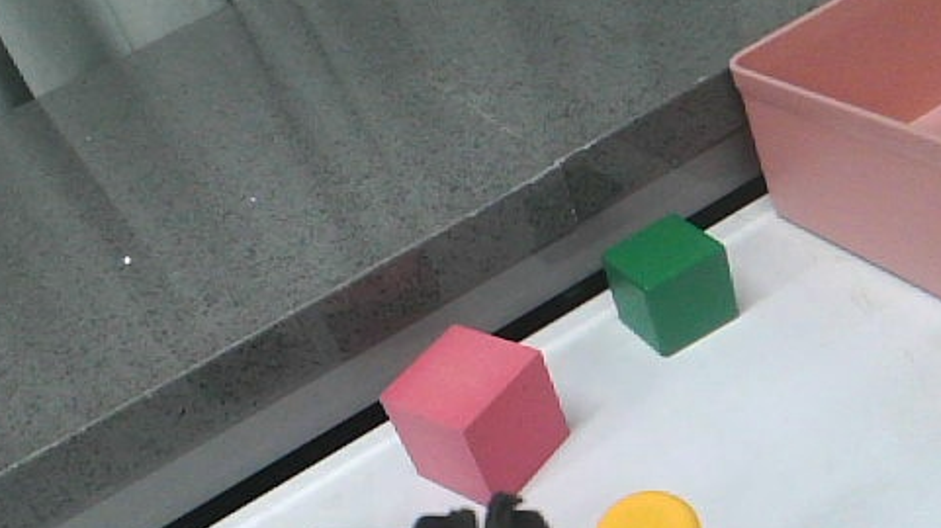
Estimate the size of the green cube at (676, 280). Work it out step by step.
Physical size ~ 6.8 cm
Edge pixels: (619, 313), (725, 253)
Size in the image = sqrt((725 - 619)**2 + (313 - 253)**2) = 122 px
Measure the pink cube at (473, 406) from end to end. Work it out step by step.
Physical size ~ 8.3 cm
Edge pixels: (422, 354), (536, 469)
Size in the image = sqrt((536 - 422)**2 + (469 - 354)**2) = 162 px
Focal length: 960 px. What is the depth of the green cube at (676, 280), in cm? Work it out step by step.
Depth = focal length * physical size / size in the image = 960 * 6.8 / 122 = 53.5 cm
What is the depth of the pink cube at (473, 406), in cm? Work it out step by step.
Depth = focal length * physical size / size in the image = 960 * 8.3 / 162 = 49.2 cm
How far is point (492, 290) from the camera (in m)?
0.544
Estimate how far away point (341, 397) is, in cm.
54.5
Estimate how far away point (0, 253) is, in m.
0.687
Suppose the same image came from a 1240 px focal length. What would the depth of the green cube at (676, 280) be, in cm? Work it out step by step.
Depth = focal length * physical size / size in the image = 1240 * 6.8 / 122 = 69.1 cm
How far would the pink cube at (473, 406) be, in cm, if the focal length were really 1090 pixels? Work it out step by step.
Depth = focal length * physical size / size in the image = 1090 * 8.3 / 162 = 55.8 cm
